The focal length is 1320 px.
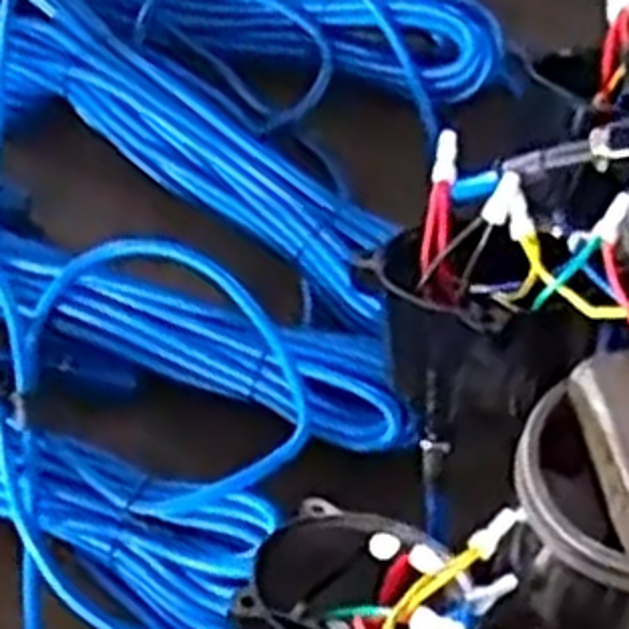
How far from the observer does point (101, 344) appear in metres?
0.701

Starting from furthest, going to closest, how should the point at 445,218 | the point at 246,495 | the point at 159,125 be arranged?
the point at 159,125
the point at 246,495
the point at 445,218

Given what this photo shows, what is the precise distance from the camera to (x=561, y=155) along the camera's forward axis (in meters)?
0.508

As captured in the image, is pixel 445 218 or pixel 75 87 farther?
pixel 75 87

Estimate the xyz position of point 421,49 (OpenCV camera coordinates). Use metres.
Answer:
(0.067, -0.168, 0.850)

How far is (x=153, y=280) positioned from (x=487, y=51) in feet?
0.845

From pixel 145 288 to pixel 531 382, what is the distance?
249 millimetres

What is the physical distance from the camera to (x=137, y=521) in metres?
0.629

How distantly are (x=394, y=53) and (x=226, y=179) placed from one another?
0.144 metres

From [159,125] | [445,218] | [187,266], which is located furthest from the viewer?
[159,125]

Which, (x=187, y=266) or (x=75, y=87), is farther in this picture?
(x=75, y=87)

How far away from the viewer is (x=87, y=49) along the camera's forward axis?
0.772m

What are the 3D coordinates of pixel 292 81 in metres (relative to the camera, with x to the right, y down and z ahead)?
(-0.014, -0.147, 0.844)

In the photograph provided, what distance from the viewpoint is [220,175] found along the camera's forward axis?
0.747m

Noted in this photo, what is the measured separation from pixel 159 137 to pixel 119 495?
228 millimetres

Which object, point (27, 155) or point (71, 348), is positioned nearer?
point (71, 348)

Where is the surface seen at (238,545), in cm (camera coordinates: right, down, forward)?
(-3.6, 11.0, 62.1)

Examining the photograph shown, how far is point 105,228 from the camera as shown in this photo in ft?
2.608

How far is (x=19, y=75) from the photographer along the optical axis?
781mm

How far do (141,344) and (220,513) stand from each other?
11.6 centimetres

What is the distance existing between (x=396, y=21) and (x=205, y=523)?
35.0 cm

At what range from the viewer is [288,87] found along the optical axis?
846 millimetres

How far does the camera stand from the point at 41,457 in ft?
2.102
